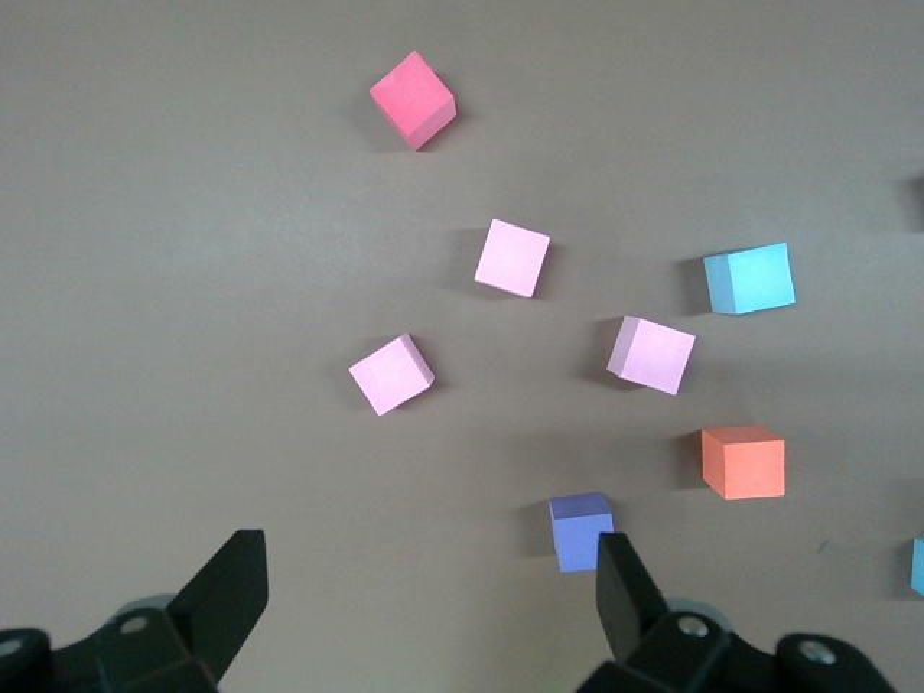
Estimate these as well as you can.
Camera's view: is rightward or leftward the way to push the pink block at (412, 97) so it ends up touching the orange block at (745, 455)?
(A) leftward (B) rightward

(B) rightward

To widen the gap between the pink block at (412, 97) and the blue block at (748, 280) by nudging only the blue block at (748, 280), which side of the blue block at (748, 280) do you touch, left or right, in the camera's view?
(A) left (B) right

(A) left

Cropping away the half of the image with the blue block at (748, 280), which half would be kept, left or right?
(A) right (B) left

(B) left

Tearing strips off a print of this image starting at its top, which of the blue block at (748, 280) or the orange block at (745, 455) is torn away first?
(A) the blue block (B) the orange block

(A) the blue block

